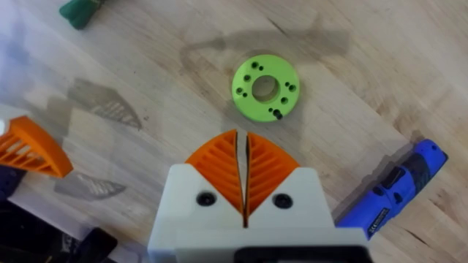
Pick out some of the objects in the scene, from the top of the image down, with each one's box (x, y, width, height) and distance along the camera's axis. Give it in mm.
- green round disc: [232, 55, 68, 67]; 359 mm
- blue electric screwdriver: [336, 140, 112, 99]; 389 mm

